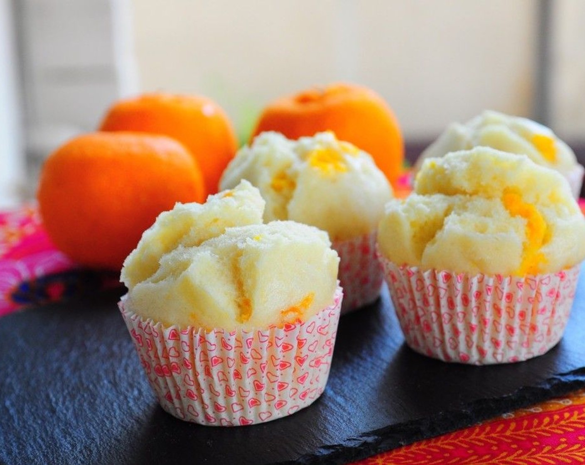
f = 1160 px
Measured along its longest side, the pale yellow muffin crumb @ column 230, row 267 is about 6.2cm.
In reality, the mandarin orange @ column 113, row 192 is 6.6cm wide.
Measured from the camera, the closer of the steamed muffin @ column 232, row 310 and the mandarin orange @ column 113, row 192 is the steamed muffin.
The distance between the lens and the cupcake liner @ column 236, row 368 is 34.2cm.
Between the cupcake liner @ column 236, row 368 and the steamed muffin @ column 232, row 310, the distance is 2.0cm.
The real width of the steamed muffin @ column 232, row 310 is roughly 6.8cm.
